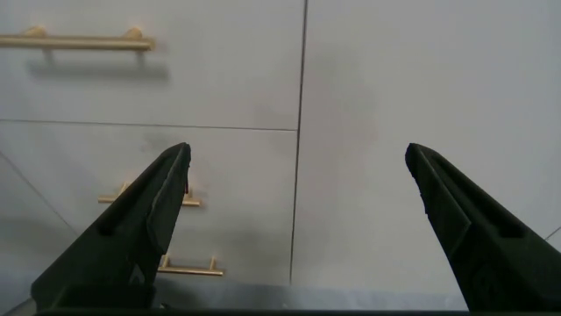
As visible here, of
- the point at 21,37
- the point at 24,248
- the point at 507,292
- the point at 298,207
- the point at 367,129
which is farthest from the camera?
the point at 24,248

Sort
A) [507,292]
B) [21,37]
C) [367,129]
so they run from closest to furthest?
[507,292], [21,37], [367,129]

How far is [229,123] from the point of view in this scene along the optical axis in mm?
315

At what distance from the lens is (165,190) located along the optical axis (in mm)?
93

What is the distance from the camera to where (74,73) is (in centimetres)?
27.6

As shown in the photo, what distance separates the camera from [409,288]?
65.6cm

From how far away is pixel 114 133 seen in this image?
332 millimetres

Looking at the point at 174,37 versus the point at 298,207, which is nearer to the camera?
the point at 174,37

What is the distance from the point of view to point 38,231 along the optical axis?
518 mm

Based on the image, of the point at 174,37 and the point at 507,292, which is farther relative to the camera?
the point at 174,37

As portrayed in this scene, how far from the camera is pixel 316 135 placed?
1.061 ft

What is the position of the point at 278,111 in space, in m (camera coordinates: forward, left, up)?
(0.300, 0.001, 0.048)

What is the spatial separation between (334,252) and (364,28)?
41.0 centimetres

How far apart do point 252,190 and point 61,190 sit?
0.920 ft

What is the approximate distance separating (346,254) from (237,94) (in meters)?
0.390

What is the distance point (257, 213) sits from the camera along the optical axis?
1.456 feet

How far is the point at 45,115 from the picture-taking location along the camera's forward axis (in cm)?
31.4

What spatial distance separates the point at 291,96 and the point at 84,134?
9.75 inches

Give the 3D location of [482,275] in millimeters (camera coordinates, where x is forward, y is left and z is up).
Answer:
(76, -54, -32)

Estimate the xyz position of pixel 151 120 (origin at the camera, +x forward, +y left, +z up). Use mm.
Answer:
(316, 141, 40)

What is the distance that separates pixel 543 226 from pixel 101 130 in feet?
2.100

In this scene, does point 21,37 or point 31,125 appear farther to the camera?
point 31,125

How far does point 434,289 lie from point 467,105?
54.1 centimetres
